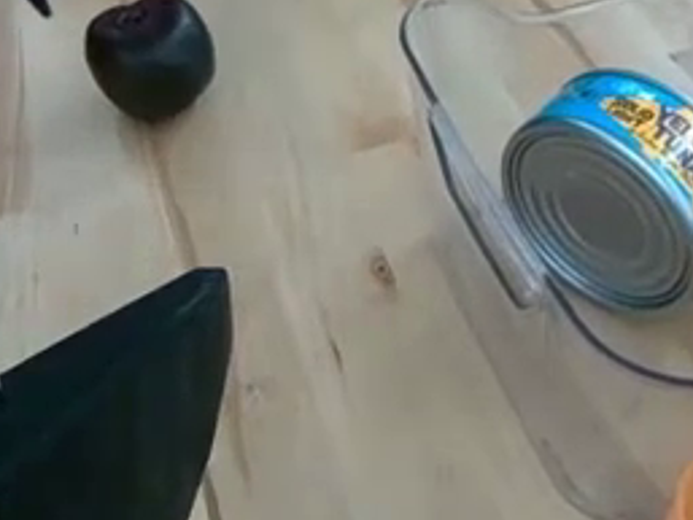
Question: Would you say the black round fruit at (149, 39) is narrower than 120 mm? Answer yes or no.
Answer: yes

Question: For horizontal centring in the photo, must the black round fruit at (149, 39) travel left or right?
Answer: right

